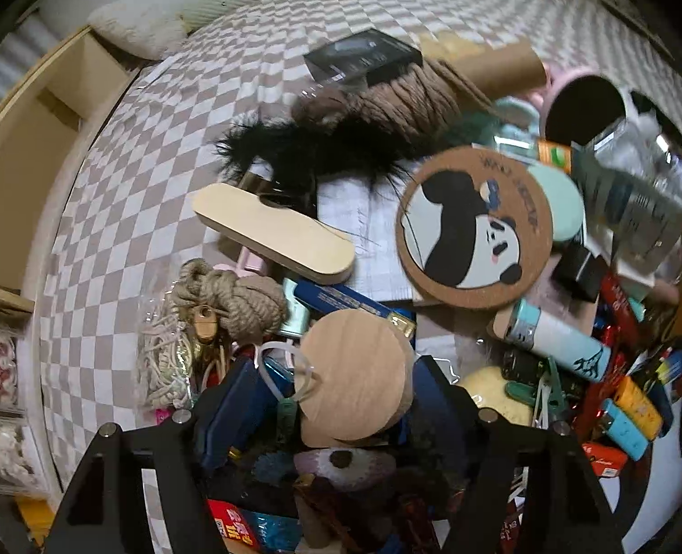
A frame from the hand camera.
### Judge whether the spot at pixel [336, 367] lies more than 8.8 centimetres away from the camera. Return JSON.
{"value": true}

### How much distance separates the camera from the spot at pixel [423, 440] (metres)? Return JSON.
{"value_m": 0.129}

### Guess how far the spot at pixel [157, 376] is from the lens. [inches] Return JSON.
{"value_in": 6.1}

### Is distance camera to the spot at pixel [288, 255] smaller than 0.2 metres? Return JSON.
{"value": true}

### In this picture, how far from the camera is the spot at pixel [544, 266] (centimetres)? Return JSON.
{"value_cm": 11.6}

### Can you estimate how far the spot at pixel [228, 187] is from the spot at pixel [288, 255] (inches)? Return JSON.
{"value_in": 3.2}

